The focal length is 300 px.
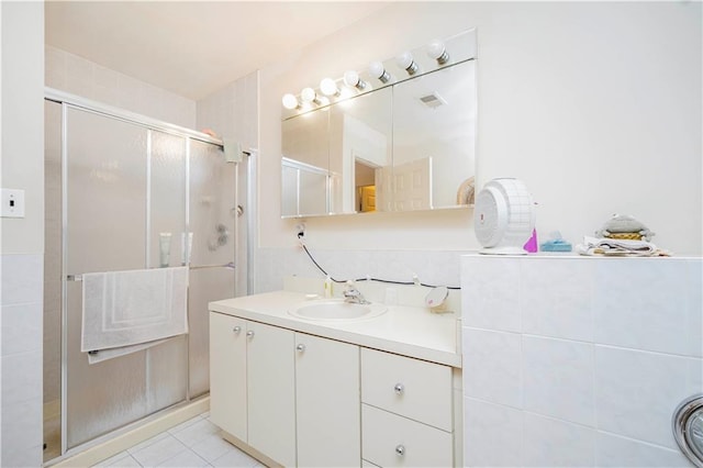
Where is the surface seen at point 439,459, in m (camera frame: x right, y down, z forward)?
(0.27, 0.70, 0.92)

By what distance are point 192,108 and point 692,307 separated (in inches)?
131

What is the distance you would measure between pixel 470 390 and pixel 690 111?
1.18 m

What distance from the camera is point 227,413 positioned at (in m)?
1.53

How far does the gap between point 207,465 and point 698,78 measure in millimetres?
2531

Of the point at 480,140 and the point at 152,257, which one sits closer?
the point at 480,140

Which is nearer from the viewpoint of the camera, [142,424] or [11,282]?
[11,282]

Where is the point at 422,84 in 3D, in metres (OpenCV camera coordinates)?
(0.36, -0.77, 1.52)

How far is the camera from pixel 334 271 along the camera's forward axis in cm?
183

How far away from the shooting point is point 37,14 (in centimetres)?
127

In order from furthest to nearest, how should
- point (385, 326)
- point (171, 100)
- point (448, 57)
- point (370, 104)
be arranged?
point (171, 100) → point (370, 104) → point (448, 57) → point (385, 326)

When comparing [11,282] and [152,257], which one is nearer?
[11,282]

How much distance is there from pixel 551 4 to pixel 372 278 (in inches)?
57.7

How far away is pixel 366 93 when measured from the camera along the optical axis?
1.71 metres

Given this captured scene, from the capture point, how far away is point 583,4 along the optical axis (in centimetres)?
116

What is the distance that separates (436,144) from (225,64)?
1740 mm

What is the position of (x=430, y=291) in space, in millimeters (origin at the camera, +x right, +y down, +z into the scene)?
(389, 286, 1472)

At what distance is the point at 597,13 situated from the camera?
114 centimetres

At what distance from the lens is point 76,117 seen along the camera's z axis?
1463mm

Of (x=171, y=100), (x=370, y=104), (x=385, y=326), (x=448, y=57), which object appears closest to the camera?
(x=385, y=326)

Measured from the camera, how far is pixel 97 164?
1.54 metres

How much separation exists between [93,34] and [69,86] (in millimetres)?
446

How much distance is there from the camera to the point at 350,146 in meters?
1.76
